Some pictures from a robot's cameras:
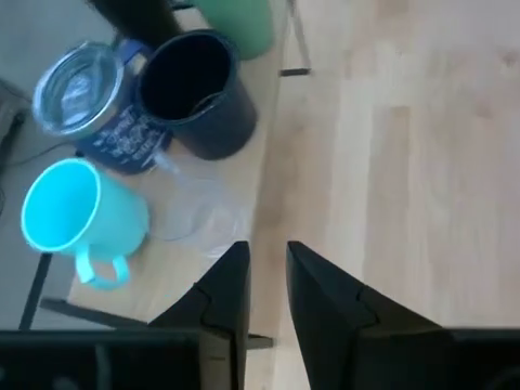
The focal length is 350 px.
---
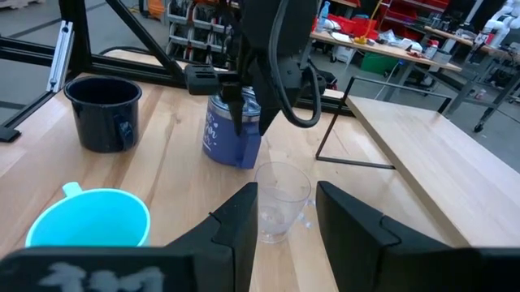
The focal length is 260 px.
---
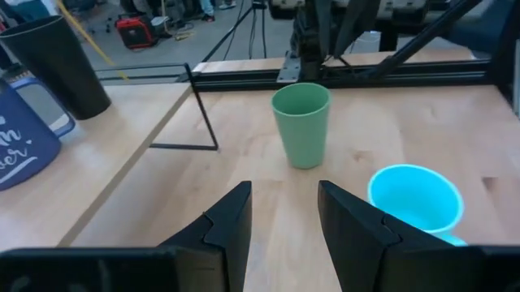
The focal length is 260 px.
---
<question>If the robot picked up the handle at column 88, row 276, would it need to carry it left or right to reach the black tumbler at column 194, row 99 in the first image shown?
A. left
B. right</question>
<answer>B.</answer>
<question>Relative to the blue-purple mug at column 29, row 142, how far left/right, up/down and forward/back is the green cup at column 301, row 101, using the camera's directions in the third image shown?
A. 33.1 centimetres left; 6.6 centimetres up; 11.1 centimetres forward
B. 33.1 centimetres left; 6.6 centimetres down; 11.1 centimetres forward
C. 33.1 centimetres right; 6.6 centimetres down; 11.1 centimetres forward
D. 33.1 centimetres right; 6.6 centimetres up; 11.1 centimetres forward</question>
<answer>D.</answer>
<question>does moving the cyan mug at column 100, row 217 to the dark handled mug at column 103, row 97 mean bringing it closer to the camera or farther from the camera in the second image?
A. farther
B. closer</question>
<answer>A.</answer>
